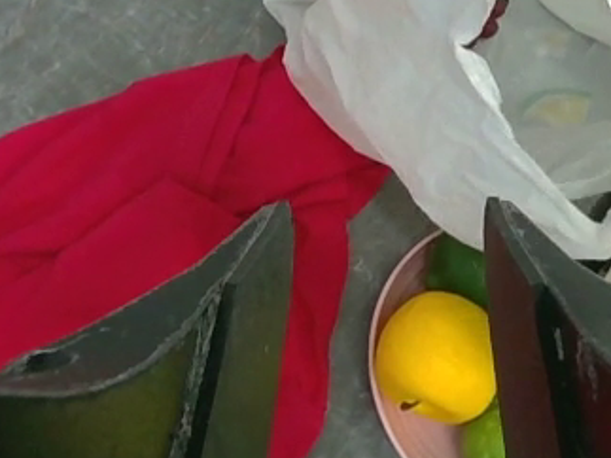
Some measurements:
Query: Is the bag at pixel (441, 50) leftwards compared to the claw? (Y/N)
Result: N
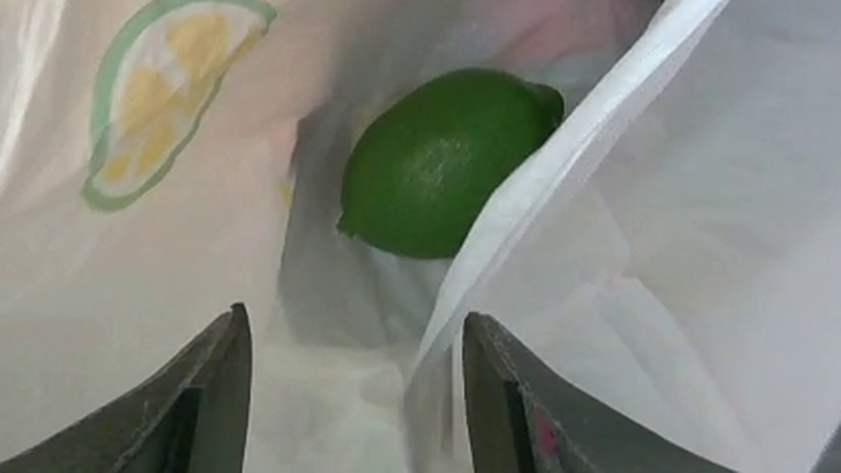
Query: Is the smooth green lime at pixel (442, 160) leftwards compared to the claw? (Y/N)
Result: N
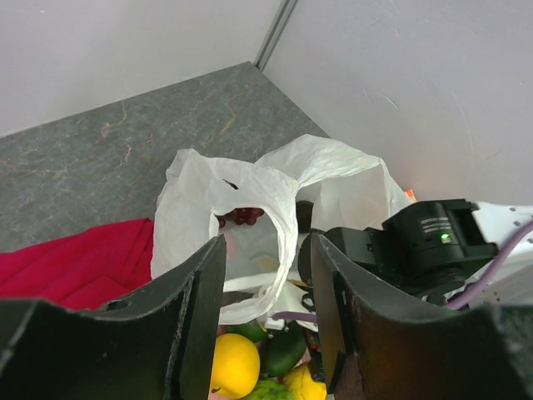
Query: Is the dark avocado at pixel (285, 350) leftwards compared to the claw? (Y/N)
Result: N
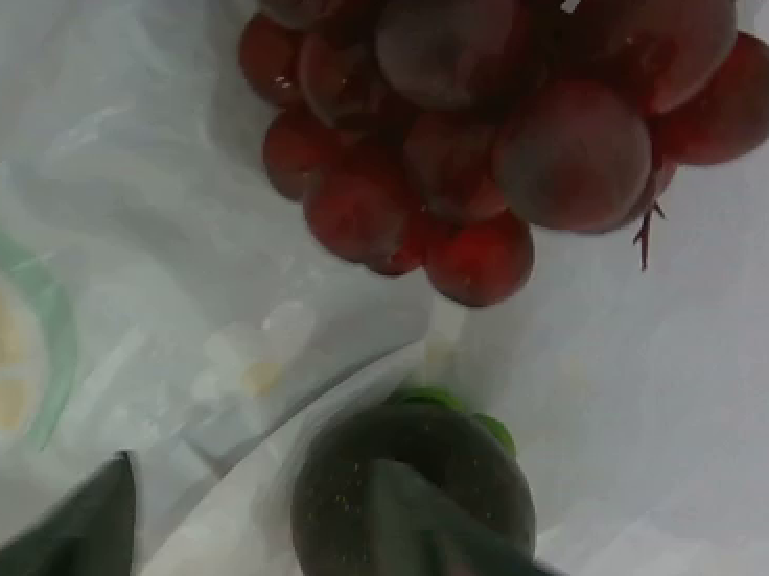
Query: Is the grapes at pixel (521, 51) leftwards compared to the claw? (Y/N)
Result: N
